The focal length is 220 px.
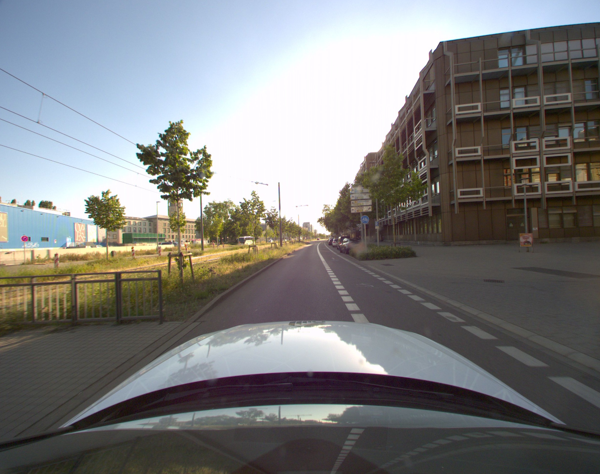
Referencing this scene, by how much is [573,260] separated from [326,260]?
12.3 metres

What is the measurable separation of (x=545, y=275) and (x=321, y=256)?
13.8 m

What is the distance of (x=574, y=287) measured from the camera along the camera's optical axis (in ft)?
19.1

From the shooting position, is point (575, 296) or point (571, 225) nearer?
point (575, 296)

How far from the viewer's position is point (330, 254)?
22.3 m

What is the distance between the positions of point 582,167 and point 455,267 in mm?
24808

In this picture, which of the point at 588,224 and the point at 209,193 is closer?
the point at 209,193

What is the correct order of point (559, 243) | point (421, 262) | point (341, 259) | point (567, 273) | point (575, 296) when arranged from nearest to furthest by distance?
point (575, 296) → point (567, 273) → point (421, 262) → point (341, 259) → point (559, 243)

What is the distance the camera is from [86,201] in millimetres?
16591

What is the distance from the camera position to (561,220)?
71.4 ft

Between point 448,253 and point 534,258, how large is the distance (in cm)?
487

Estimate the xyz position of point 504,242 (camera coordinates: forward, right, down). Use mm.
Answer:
(22231, 19798, 639)

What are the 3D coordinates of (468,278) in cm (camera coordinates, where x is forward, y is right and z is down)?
(755, 553, 143)

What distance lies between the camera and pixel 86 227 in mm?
55630

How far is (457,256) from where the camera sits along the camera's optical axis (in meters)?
14.2

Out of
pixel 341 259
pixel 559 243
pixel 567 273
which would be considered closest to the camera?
pixel 567 273

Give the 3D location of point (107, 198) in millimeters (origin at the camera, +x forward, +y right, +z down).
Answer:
(17359, -15214, -2851)

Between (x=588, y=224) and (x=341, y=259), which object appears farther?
(x=588, y=224)

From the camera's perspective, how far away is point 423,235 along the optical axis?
28454 mm

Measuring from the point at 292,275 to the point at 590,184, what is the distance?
31.0 meters

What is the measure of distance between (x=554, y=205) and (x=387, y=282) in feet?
85.7

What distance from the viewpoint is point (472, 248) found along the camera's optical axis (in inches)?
739

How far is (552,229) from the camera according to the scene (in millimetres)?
21699
